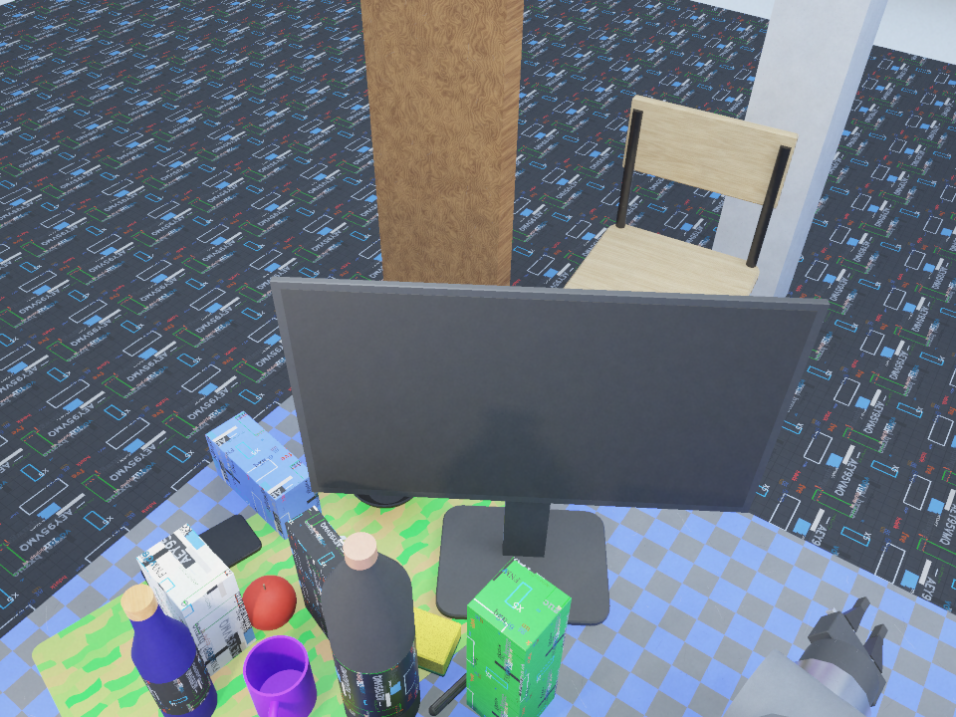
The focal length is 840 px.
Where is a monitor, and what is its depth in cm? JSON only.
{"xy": [539, 410], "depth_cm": 89.1}
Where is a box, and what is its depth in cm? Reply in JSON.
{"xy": [515, 643], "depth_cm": 78.8}
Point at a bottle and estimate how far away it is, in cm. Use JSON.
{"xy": [167, 657], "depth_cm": 84.3}
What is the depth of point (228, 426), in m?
1.152
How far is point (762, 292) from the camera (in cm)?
267.9
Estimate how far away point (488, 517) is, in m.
1.143
